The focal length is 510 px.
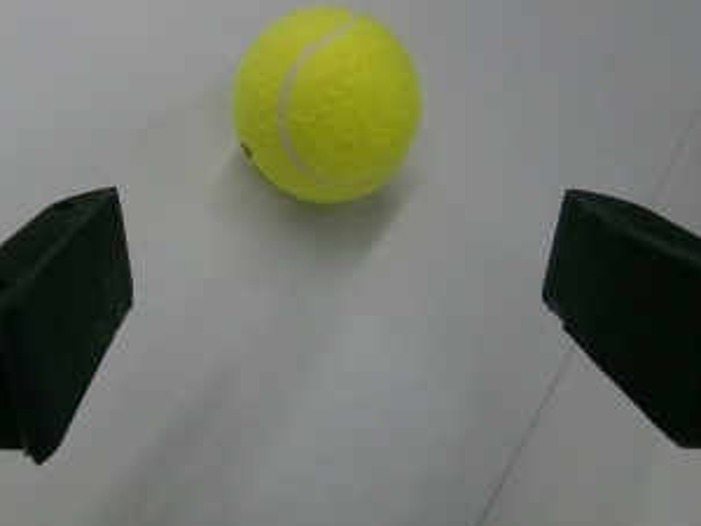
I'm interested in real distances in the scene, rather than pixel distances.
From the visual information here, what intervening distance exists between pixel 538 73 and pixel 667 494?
201 millimetres

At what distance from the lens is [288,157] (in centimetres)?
16.1

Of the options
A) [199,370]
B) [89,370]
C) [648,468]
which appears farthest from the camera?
[648,468]

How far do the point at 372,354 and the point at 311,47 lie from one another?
0.331ft

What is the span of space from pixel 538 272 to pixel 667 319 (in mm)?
135

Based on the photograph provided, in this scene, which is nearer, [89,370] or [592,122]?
[89,370]

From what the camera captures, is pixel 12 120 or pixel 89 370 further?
pixel 12 120

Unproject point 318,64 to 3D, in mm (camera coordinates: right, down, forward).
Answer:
(-10, -59, 151)

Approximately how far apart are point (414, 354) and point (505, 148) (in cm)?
11.5

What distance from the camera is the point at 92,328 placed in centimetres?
8.2

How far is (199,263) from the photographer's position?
17.6 cm

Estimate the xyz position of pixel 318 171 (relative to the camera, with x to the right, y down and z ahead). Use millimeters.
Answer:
(-10, -29, 162)

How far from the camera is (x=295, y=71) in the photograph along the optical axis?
152mm

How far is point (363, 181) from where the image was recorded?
17.0cm

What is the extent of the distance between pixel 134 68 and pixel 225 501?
180mm

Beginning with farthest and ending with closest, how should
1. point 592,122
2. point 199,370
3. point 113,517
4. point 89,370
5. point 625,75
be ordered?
point 625,75 > point 592,122 > point 199,370 > point 113,517 > point 89,370

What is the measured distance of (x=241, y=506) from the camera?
0.143 meters

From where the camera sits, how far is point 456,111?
0.802 feet

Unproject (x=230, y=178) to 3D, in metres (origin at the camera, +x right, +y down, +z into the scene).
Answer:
(-0.048, -0.033, 0.197)

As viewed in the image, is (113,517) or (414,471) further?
(414,471)

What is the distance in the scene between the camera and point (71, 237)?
0.076m

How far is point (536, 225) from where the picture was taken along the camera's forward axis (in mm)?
221

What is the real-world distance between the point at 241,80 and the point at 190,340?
0.087m
